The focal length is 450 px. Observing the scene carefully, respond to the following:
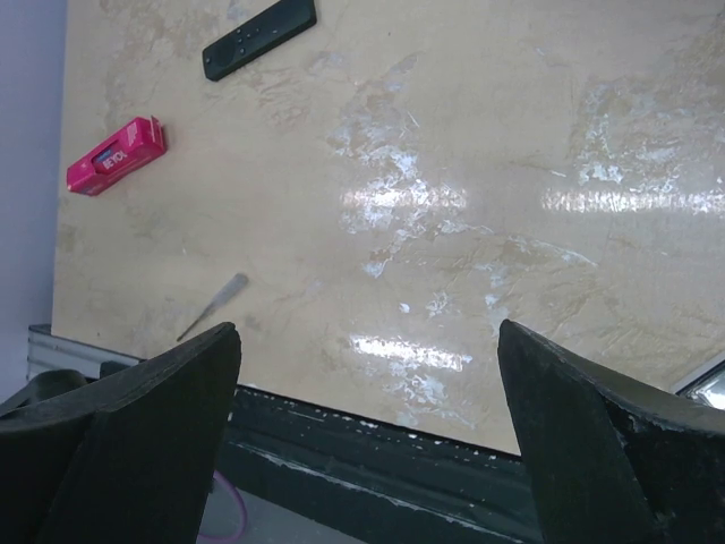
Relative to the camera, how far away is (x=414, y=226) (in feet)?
1.313

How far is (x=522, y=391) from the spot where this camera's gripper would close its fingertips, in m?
0.052

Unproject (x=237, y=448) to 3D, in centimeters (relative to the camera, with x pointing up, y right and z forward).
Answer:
(-18.6, -14.7, 48.7)

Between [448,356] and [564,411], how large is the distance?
292 millimetres

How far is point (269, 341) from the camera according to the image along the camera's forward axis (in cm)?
47.7

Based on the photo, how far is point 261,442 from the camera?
1.559 feet

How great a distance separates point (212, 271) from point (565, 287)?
377mm

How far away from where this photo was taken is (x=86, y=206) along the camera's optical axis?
2.075 ft

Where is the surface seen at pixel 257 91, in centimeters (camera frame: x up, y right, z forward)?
(20.5, -12.4, 48.5)

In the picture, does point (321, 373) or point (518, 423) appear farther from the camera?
point (321, 373)

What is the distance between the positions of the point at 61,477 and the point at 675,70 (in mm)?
396

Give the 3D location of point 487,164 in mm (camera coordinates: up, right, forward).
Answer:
(95, 97, 370)

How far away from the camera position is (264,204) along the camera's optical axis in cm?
48.0

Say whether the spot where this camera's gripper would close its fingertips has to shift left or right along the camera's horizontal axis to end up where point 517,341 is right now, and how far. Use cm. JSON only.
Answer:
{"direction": "right", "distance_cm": 4.4}

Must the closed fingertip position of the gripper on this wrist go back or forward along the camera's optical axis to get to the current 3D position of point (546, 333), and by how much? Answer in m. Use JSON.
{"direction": "forward", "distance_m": 0.199}

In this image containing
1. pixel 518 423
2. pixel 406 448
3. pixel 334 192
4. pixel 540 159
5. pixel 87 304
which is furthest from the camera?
pixel 87 304

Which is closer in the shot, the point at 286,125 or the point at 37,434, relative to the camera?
the point at 37,434

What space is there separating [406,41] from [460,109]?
0.087 meters

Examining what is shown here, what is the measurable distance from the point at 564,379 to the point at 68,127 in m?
0.784

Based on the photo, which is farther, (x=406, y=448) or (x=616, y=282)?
(x=406, y=448)

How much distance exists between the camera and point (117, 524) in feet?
0.259

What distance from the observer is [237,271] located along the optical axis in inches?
19.58

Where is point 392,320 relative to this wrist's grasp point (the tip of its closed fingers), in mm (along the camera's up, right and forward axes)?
(-20, 21, 261)

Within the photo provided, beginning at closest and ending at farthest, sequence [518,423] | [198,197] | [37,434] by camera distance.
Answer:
[37,434] → [518,423] → [198,197]

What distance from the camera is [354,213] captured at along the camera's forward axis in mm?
428

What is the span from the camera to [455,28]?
0.382 metres

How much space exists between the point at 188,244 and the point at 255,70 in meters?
0.214
